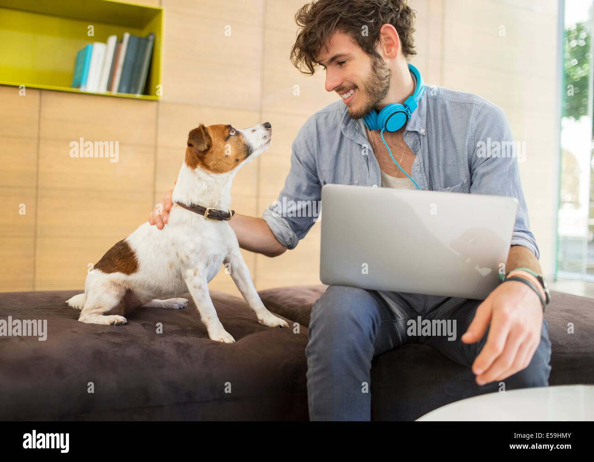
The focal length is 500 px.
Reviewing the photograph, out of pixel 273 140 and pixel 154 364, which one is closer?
pixel 154 364

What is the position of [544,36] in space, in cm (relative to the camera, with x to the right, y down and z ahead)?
(236, -186, 475)

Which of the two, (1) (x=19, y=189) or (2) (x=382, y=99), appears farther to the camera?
(1) (x=19, y=189)

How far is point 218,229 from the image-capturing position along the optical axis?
4.84 feet

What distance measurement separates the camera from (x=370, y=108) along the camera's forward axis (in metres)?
1.55

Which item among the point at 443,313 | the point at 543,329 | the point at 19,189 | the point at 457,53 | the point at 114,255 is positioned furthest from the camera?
the point at 457,53

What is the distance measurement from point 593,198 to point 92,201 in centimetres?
461

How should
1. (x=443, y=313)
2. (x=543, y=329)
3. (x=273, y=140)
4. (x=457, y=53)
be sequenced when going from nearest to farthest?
(x=543, y=329) < (x=443, y=313) < (x=273, y=140) < (x=457, y=53)

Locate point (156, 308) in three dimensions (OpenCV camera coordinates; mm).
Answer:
(-461, 253, 1629)

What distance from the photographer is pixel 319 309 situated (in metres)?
1.12

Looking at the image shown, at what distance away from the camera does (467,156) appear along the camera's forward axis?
1.46 metres

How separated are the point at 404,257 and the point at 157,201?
2.42 m

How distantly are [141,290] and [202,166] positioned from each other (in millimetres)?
418

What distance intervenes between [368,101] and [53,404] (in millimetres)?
1178

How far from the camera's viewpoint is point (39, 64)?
310 cm

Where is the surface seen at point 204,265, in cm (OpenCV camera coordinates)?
(-27, 10, 145)

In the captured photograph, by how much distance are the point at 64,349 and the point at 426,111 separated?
1213mm

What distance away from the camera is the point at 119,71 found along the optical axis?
301 centimetres

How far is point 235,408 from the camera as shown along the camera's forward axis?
1182 millimetres

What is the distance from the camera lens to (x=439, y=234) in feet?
3.41

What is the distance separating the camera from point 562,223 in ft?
16.1

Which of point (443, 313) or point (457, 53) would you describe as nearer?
point (443, 313)

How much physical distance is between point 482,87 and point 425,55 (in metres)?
0.70
